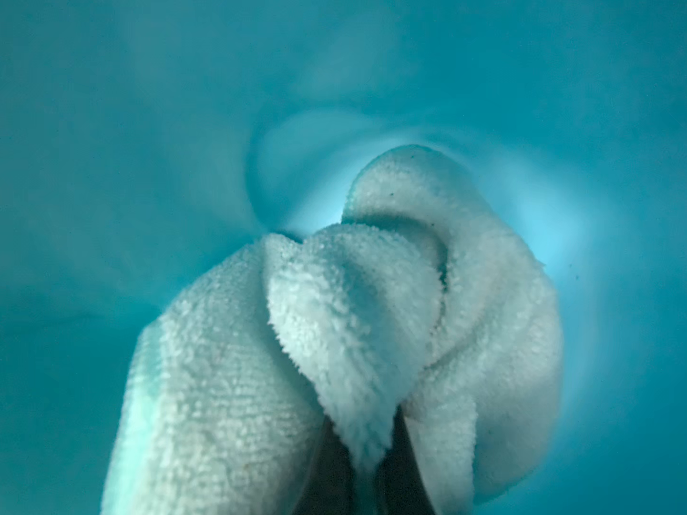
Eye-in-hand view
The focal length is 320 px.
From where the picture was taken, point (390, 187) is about 9.0 cm away.
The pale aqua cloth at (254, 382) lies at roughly 8.2 cm from the camera.
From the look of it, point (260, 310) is 9.3 cm from the camera.
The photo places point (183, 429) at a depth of 7.9 cm.
